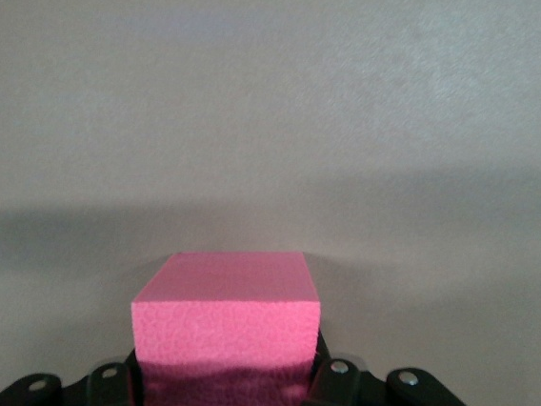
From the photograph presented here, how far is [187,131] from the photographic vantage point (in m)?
0.162

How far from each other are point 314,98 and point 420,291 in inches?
4.03

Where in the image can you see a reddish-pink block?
(227, 323)

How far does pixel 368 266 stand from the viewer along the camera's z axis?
0.174 meters

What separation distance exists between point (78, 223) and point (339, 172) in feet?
0.399

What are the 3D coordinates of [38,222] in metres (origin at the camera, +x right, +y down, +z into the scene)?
(-0.107, 0.009, 0.166)

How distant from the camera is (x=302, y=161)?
16.6cm

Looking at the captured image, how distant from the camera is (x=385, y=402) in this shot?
0.344 feet

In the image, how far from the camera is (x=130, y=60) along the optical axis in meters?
0.157

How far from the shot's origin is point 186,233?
6.65 inches

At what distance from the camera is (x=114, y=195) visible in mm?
165

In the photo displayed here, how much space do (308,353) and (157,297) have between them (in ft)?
0.168

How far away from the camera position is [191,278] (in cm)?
13.3

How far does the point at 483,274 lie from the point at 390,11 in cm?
12.7

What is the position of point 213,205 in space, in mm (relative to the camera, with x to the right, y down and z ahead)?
(-26, 1, 167)
